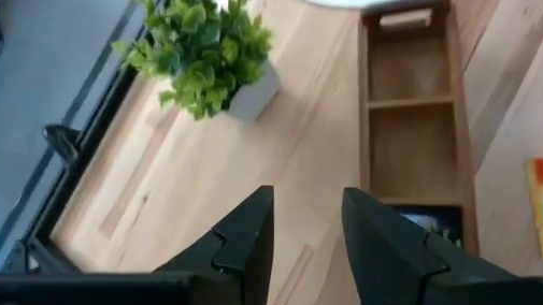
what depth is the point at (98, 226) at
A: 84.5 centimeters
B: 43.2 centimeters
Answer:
B
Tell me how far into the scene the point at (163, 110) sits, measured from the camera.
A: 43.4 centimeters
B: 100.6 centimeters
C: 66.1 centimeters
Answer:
A
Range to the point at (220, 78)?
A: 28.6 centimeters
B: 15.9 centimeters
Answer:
A
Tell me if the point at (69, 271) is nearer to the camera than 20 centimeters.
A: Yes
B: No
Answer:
B
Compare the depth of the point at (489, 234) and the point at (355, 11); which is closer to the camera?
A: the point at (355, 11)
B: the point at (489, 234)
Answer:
B
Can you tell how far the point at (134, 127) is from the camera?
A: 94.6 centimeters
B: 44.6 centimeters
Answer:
B
